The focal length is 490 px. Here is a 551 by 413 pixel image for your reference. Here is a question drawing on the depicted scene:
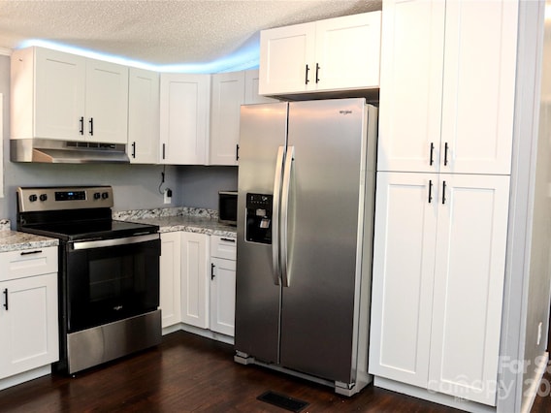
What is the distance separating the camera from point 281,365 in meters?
3.19

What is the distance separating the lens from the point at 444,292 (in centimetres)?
277

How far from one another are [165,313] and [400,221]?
2031 millimetres

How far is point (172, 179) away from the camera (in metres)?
4.75

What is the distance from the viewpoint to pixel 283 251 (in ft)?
10.0

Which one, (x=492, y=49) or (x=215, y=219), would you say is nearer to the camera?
(x=492, y=49)

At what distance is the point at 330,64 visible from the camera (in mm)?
3084

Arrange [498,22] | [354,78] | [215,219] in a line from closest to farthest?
[498,22] < [354,78] < [215,219]

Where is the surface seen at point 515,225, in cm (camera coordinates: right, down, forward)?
(125, 10, 254)

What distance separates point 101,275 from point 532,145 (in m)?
2.74

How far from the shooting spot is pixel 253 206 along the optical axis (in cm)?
324

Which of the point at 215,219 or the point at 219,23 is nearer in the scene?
the point at 219,23

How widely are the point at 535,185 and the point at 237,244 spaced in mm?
1859

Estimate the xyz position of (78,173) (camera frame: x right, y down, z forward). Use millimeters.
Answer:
(-1569, -266, 3953)

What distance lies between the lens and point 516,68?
2499 millimetres

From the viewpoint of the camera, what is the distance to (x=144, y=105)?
13.2 ft

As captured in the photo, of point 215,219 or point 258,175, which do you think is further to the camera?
point 215,219

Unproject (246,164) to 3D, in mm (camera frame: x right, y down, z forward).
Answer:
(-189, -280, 3267)

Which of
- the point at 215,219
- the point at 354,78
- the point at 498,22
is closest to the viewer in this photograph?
the point at 498,22

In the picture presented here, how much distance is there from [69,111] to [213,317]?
6.02 ft

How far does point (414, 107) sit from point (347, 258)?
96cm

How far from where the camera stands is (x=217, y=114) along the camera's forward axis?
413cm

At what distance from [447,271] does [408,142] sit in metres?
0.78
